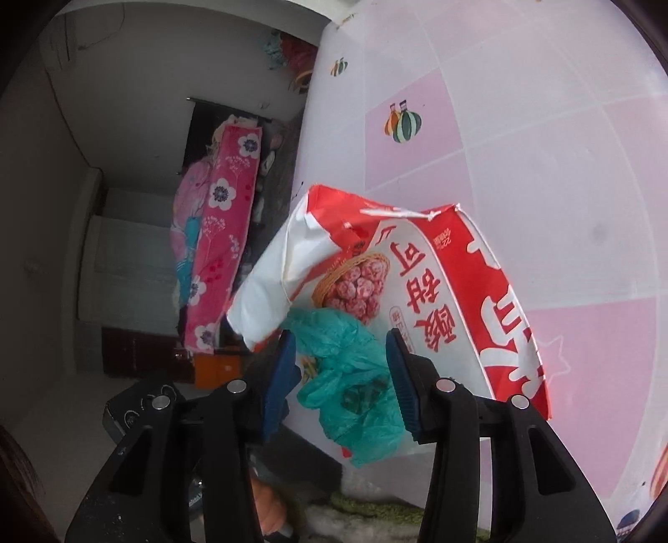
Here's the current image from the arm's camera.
* **point (227,365) distance to camera:** 201.9 cm.
* **nearer of point (547,374) and point (187,133):** Point (547,374).
* **camera depth of point (456,129):** 15.1 cm.
* **depth of point (336,153):** 27.8 cm.
* **point (443,340) vs point (257,162) closest:** Point (443,340).
* **point (227,365) to point (443,340) straight line:** 229.2 cm.
* **est. distance point (257,162) to point (187,133):** 107.6 cm.
* **point-to-point distance point (547,374)–point (336,153):** 29.0 cm.
